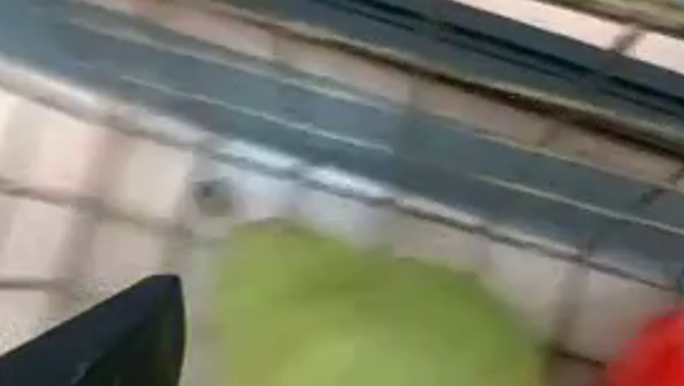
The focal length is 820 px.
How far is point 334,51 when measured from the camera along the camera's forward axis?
268 mm

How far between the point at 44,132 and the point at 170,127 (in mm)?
42

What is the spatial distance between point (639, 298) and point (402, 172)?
0.277 ft

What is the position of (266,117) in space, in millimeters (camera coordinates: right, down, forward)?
(-24, -25, 266)

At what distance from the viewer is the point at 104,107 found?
0.27 metres

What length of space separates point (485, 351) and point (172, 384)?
0.11m

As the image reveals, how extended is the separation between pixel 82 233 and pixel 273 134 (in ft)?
0.23

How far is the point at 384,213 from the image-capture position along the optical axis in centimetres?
26.2

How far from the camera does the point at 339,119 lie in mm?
266

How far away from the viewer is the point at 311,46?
0.27m

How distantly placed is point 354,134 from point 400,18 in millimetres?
40

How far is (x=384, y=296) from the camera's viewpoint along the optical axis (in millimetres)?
196

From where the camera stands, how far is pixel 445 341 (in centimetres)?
19.0

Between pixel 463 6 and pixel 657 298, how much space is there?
4.34 inches

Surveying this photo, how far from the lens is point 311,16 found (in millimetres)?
261

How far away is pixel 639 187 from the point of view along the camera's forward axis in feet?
0.85

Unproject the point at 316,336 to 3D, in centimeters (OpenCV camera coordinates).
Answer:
(-0.6, 3.3, 18.8)

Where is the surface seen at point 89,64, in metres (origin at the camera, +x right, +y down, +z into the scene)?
(-0.084, -0.043, 0.271)
